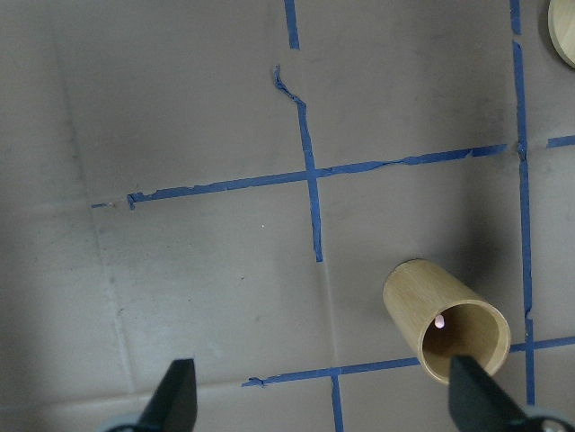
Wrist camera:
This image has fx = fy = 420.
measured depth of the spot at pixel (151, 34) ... 17 in.
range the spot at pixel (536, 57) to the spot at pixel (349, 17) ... 8 in.
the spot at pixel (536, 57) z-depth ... 18 in.
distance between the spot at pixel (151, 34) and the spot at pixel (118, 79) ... 2 in.
